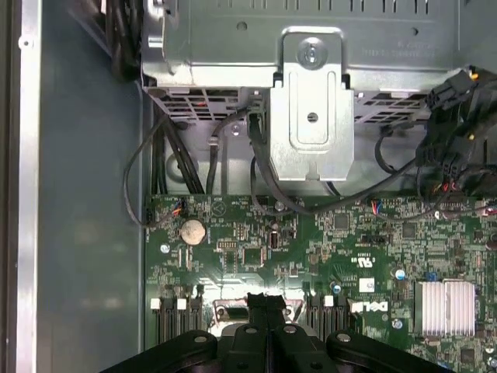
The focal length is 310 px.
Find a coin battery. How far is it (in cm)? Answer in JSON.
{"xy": [192, 229], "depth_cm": 24.9}
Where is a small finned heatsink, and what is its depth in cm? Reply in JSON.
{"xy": [448, 307], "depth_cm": 25.1}
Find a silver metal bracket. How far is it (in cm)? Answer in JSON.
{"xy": [312, 116], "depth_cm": 17.8}
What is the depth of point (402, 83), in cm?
18.0
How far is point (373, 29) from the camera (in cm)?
17.7
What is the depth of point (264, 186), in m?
0.267
